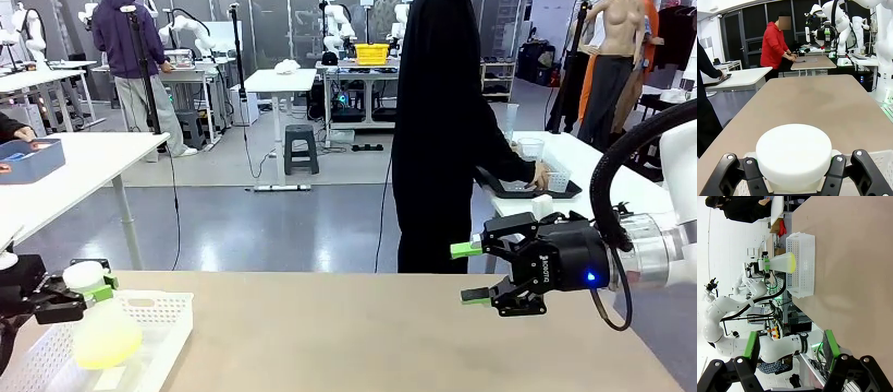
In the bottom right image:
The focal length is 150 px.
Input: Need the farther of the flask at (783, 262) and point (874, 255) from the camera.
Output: the flask at (783, 262)
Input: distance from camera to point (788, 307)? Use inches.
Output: approx. 77.3in
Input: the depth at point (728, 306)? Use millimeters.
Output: approx. 742mm
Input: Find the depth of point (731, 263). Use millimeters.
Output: approx. 4051mm
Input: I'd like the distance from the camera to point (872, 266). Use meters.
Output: approx. 0.330m
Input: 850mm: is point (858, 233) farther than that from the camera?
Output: no
